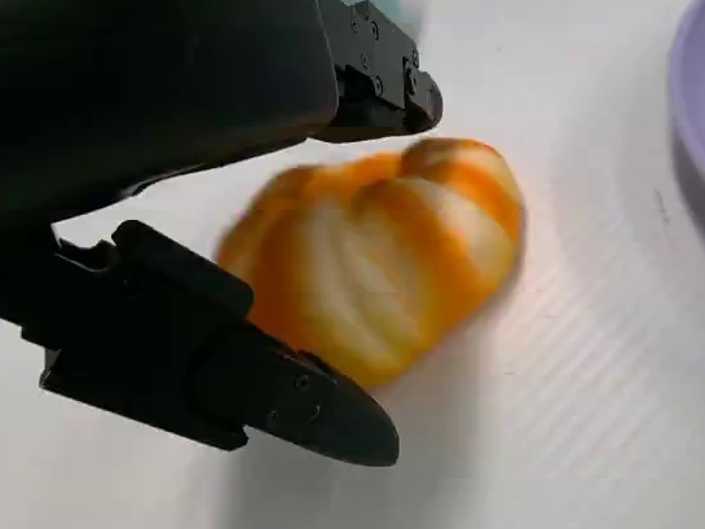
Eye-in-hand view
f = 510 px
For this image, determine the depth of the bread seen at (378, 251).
15 cm
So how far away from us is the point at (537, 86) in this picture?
21 cm
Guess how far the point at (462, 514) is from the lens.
14 cm
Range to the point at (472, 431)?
15 cm
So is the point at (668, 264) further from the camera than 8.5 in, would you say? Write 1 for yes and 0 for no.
0
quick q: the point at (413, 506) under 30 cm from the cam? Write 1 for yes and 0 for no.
1
